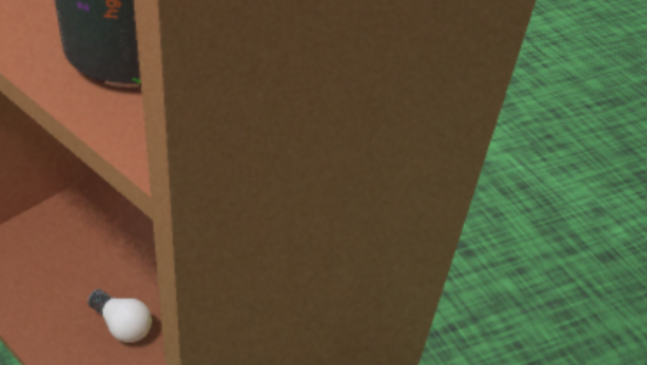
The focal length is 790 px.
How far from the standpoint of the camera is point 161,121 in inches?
9.73

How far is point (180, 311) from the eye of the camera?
0.309 metres

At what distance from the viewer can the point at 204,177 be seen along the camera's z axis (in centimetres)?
27.6

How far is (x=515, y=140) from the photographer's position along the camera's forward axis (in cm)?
83.9

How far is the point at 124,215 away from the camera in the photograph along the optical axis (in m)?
0.693

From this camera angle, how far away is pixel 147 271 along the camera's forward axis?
25.45 inches

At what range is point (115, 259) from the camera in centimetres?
65.3

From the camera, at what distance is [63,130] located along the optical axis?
1.005ft
